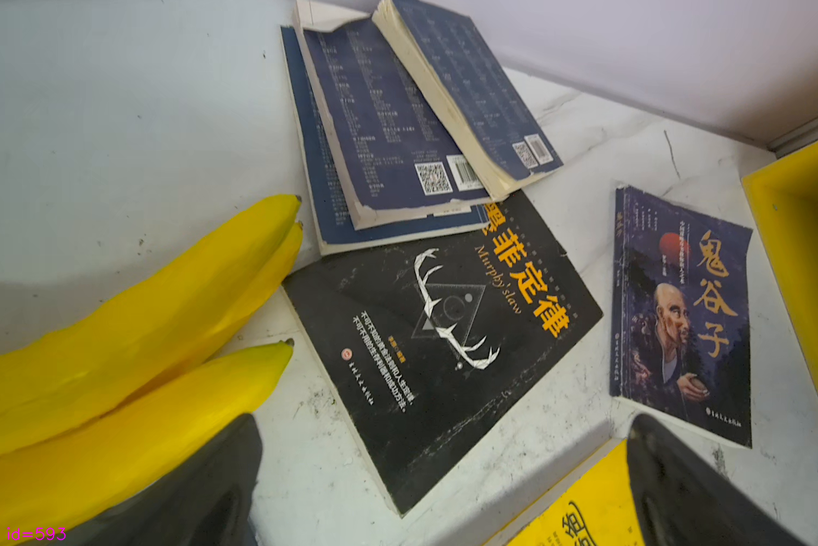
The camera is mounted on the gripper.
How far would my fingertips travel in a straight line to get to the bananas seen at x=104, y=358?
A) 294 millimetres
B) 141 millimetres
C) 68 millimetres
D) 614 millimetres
B
